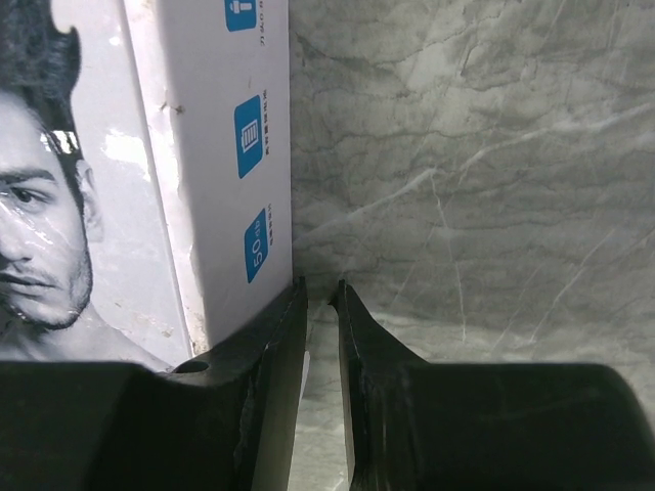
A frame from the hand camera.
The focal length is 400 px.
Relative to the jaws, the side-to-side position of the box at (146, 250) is 0.032 m left.
